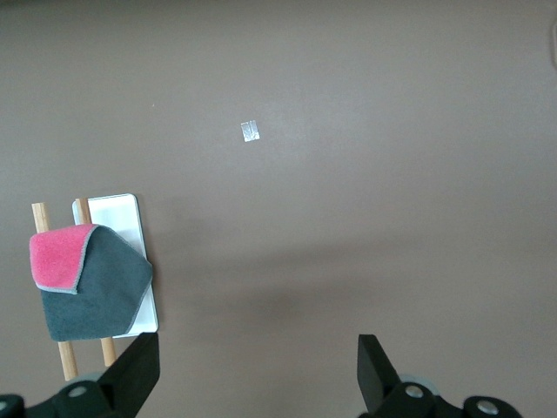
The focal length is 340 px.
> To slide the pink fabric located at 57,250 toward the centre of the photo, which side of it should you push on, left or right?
left
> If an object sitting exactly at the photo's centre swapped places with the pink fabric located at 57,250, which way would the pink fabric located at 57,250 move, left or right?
right
